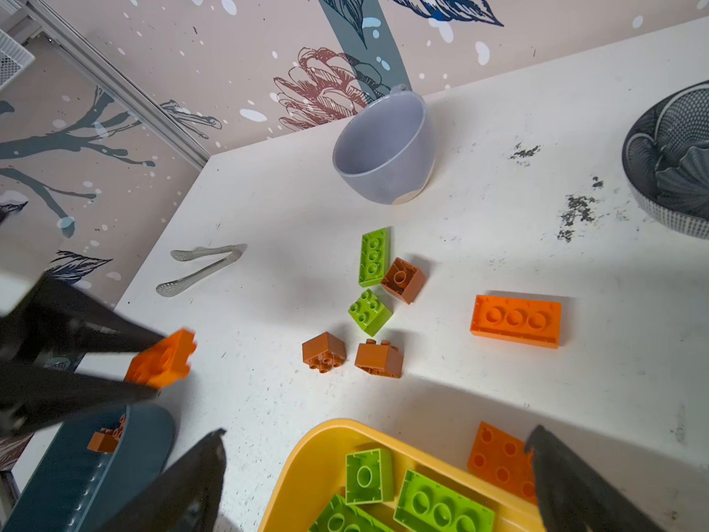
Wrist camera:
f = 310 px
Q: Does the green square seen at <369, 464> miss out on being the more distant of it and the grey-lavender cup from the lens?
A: yes
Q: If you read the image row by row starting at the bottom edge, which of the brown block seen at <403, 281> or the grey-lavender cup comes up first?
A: the brown block
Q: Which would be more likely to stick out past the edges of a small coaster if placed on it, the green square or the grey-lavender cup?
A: the grey-lavender cup
